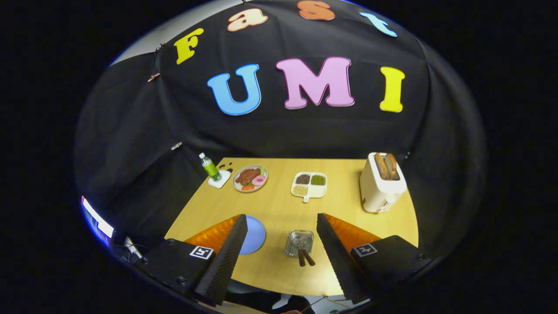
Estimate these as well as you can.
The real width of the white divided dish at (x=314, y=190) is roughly 15.7 cm.
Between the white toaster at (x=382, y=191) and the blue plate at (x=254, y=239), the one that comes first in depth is the white toaster.
